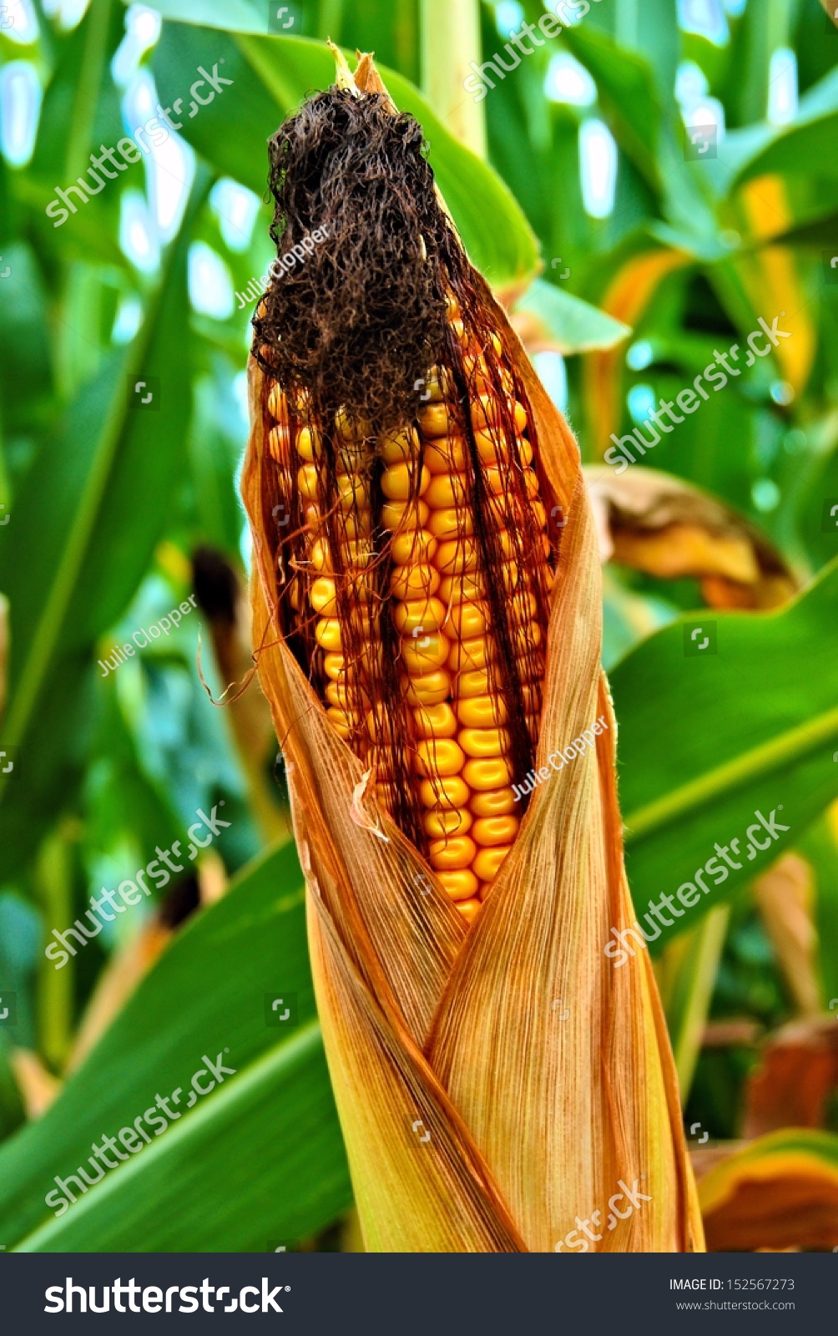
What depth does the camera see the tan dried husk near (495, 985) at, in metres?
The depth is 0.215 m.
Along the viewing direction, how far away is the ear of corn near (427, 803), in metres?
Looks like 0.212 m.
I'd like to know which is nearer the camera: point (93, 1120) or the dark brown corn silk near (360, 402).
The dark brown corn silk near (360, 402) is the nearer one.
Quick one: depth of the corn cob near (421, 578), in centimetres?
Roughly 20.5 cm from the viewpoint.
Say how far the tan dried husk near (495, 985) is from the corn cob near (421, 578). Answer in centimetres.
approx 6.9 cm
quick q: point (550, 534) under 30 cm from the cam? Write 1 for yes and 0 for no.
1
